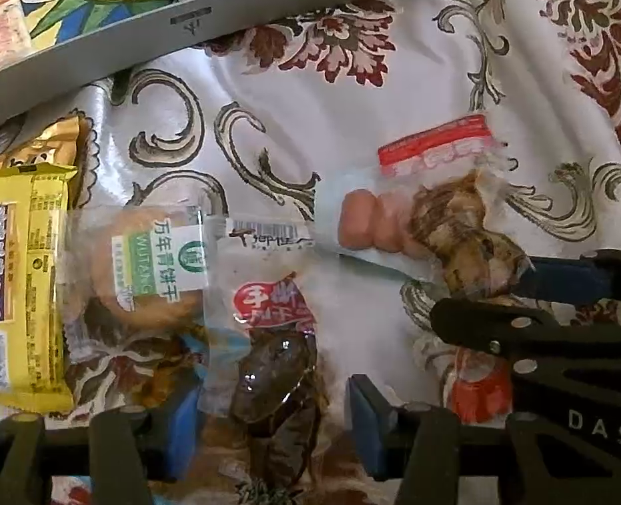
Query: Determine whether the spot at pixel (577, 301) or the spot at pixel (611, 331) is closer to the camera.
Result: spot at pixel (611, 331)
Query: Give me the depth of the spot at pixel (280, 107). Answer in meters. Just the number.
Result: 0.262
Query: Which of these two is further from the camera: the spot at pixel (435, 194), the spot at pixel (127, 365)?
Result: spot at pixel (435, 194)
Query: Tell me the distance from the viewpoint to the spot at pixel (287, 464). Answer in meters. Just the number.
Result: 0.134
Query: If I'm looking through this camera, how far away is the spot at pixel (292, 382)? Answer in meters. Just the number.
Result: 0.144
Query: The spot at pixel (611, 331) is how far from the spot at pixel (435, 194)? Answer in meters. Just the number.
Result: 0.119
